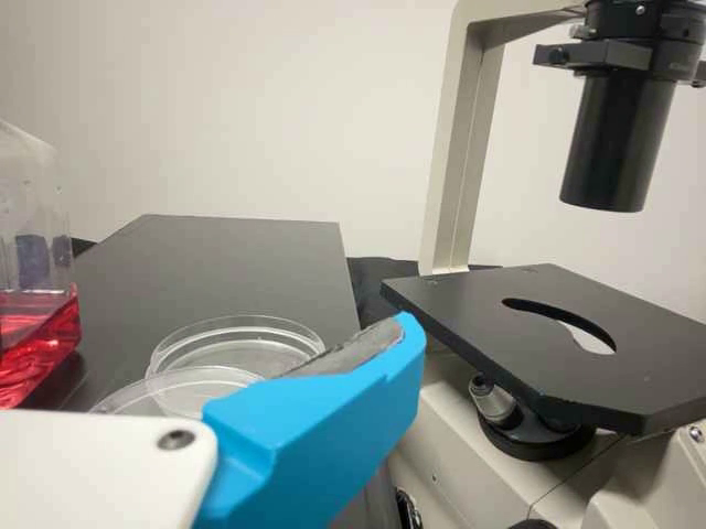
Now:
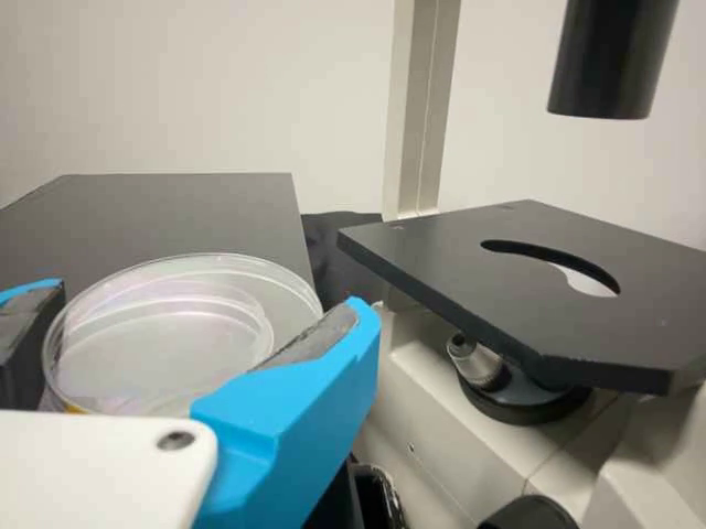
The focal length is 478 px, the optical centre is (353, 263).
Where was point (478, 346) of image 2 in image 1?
[495, 387]
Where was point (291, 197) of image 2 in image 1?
[339, 247]
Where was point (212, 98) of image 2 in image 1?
[269, 149]
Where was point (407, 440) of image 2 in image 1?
[430, 470]
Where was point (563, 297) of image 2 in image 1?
[568, 351]
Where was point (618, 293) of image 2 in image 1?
[615, 351]
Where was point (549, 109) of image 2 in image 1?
[561, 198]
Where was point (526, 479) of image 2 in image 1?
[531, 506]
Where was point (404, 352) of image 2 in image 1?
[432, 390]
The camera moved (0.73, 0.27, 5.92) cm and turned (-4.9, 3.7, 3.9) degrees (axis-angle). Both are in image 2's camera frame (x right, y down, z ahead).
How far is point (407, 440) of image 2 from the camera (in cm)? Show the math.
In image 1: (430, 470)
Lens distortion: small
Without the rotation = (430, 470) rotated by (4.9, -3.7, -3.9) degrees = (409, 417)
Shift in y = 417 − 440 = -23 px
Pixels from centre = 417 − 263 = 154 px
Depth = (focal length × move down − pixels from centre × move ahead) / shift = (478 × 0.27 − 154 × 5.92) / (-23) = (129.06 − 911.68) / (-23) = -782.62 / (-23) = 34.0 cm
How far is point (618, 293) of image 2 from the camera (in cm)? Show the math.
In image 1: (615, 351)
Lens distortion: small
Without the rotation = (615, 351) rotated by (4.9, -3.7, -3.9) degrees = (578, 291)
Shift in x = 578 − 618 = -40 px
Pixels from centre = 578 − 353 = 225 px
Depth = (focal length × move right − pixels from centre × move ahead) / shift = (478 × 0.73 − 225 × 5.92) / (-40) = (348.94 − 1332) / (-40) = -983.06 / (-40) = 24.6 cm
